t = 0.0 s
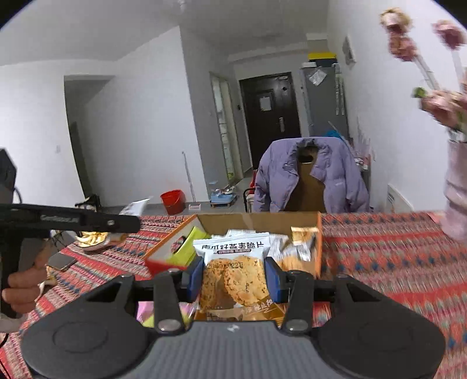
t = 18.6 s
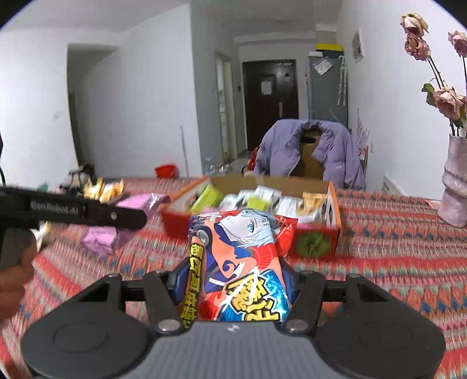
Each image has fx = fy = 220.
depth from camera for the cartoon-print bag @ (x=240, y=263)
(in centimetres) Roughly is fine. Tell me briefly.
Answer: It's 12 centimetres away.
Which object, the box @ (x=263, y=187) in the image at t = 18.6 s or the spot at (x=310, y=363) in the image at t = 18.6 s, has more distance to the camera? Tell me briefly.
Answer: It would be the box @ (x=263, y=187) in the image at t = 18.6 s.
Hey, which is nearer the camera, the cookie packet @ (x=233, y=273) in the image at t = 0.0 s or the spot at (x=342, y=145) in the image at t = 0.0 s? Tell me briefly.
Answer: The cookie packet @ (x=233, y=273) in the image at t = 0.0 s sits closer.
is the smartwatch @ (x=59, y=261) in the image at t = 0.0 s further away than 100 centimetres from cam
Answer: No
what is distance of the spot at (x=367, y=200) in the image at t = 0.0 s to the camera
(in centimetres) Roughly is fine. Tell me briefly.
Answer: 104 centimetres, roughly.
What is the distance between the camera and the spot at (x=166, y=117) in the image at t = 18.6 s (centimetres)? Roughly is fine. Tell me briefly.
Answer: The depth is 275 centimetres.
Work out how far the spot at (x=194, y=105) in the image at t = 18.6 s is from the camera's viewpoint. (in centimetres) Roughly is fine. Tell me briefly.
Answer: I'd say 258 centimetres.
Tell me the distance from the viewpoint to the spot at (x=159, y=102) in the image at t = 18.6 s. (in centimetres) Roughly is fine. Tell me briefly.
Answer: About 267 centimetres.
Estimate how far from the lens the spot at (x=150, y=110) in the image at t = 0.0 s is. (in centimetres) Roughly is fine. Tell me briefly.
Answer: The spot at (x=150, y=110) in the image at t = 0.0 s sits about 276 centimetres away.
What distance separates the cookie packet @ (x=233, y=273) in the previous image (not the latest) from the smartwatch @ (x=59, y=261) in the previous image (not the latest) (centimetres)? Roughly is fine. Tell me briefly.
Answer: roughly 75 centimetres
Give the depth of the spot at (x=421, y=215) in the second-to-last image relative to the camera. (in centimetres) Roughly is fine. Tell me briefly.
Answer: It's 47 centimetres away.
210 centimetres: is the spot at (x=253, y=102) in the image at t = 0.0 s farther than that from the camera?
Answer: Yes
